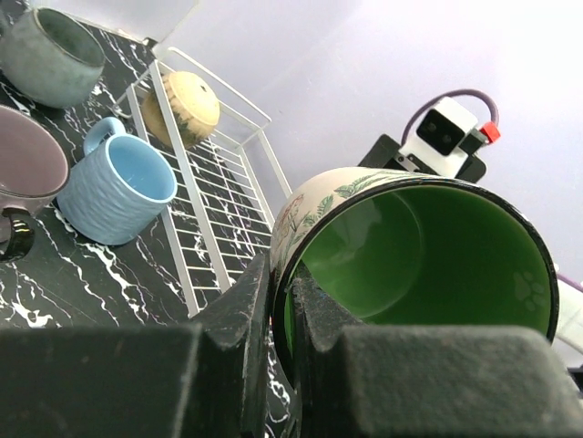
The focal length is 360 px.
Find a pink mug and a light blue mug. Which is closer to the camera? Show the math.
Pink mug: at (33, 160), depth ≈ 30.3 cm
Light blue mug: at (122, 184), depth ≈ 34.9 cm
Compare the depths: 30.3 < 34.9
Closer: pink mug
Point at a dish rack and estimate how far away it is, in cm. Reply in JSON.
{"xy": [223, 221], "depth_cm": 62.9}
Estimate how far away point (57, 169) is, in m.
0.299
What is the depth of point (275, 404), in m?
0.484
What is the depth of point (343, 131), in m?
0.714
